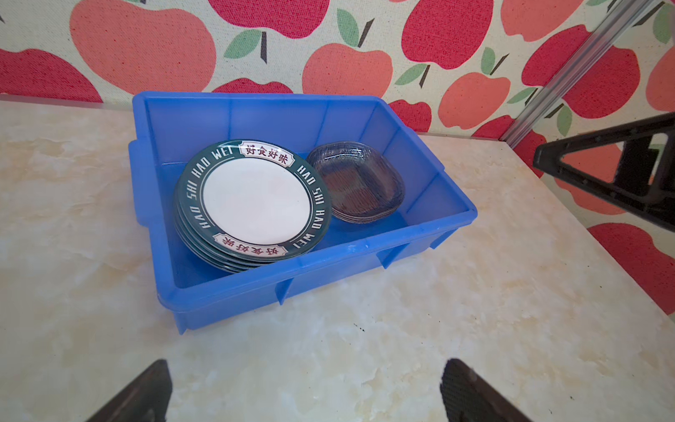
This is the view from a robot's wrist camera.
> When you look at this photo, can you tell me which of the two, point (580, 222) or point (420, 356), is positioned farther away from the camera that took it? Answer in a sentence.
Point (580, 222) is the more distant one.
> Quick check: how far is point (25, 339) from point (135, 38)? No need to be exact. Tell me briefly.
roughly 0.38 m
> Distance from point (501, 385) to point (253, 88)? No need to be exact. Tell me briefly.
Approximately 0.54 m.
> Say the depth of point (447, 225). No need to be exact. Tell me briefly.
0.34 m or so.
